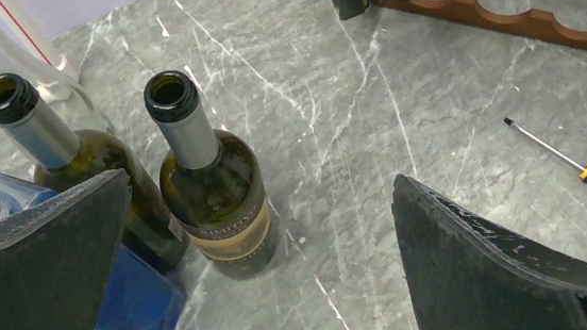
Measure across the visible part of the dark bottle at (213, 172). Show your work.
Physical size: about 7.0 cm
Endpoints: (161, 186), (256, 161)
Size in the image = sqrt((256 - 161)^2 + (186 - 161)^2) = 98 px
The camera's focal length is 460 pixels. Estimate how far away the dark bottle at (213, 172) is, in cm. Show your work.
Distance = focal length * physical size / size in the image = 460 * 7.0 / 98 = 32.9 cm
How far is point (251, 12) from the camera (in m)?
0.668
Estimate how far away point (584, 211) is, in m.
0.488
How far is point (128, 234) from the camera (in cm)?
38.3
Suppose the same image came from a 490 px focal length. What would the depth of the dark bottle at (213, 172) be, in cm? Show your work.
Distance = focal length * physical size / size in the image = 490 * 7.0 / 98 = 35.0 cm
